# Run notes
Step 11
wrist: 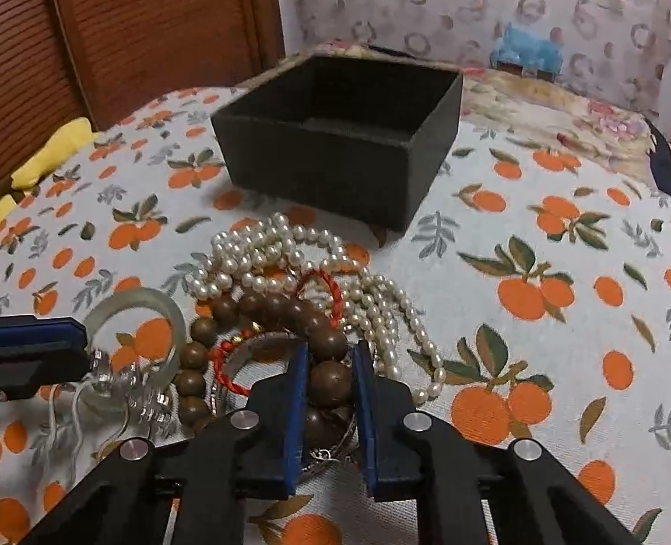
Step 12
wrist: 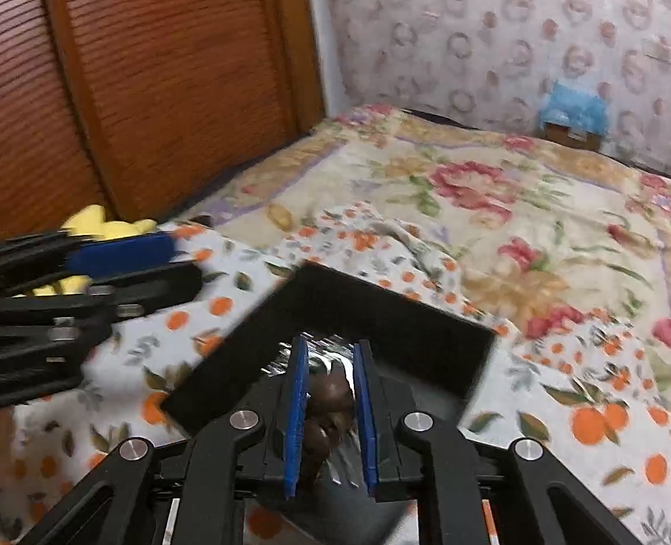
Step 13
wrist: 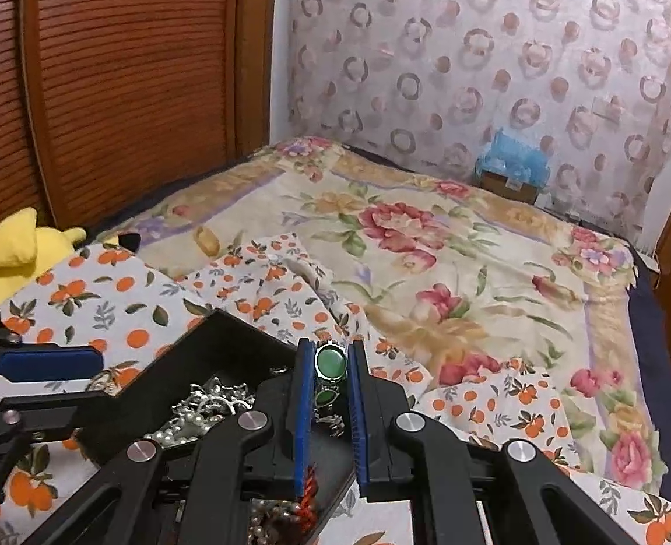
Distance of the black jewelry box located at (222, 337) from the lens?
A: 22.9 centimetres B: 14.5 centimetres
A
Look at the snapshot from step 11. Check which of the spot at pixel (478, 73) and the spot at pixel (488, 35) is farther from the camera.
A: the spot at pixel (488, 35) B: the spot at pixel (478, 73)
A
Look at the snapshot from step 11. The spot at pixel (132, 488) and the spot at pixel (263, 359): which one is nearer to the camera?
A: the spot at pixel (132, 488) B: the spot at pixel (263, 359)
A
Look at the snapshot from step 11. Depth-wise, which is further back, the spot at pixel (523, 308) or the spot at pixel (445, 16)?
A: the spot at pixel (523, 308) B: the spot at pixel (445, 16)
B
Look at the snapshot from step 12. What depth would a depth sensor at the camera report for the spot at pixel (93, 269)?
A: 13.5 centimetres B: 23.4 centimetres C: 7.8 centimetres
A
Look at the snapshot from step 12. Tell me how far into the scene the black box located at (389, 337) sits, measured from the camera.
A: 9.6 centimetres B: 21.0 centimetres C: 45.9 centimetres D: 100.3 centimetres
B
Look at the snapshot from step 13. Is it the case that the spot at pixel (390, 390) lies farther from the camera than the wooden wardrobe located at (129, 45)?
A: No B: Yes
A
